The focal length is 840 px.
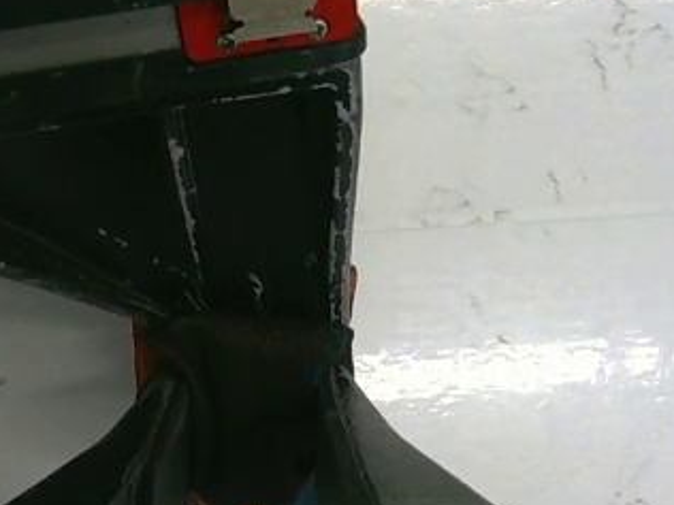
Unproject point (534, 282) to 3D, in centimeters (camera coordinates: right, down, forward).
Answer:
(4.2, 0.7, 18.5)

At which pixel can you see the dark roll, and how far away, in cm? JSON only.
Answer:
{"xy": [250, 431], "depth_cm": 13.9}

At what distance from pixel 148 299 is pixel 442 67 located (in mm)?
82

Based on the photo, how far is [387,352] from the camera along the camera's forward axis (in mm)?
183

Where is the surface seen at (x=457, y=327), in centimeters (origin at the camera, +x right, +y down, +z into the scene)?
(2.6, 1.6, 18.4)

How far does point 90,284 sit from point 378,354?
0.07 metres

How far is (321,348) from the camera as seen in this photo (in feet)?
0.44

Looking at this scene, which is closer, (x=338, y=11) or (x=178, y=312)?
(x=338, y=11)

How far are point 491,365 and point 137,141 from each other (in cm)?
10.2

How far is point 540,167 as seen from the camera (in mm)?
182

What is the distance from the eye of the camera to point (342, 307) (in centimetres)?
13.9

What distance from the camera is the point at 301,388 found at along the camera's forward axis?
5.38 inches

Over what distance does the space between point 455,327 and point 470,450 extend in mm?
28

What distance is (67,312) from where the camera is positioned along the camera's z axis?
0.17 meters

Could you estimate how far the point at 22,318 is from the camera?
0.562ft

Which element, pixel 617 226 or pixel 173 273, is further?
pixel 617 226

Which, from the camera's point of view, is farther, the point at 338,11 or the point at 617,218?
the point at 617,218

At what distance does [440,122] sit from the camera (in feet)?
0.59
